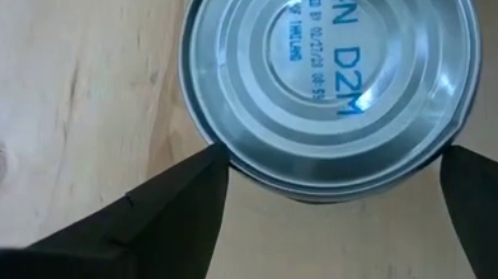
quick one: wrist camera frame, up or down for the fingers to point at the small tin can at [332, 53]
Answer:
Up
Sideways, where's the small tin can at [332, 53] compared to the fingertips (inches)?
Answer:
0.1 inches to the left
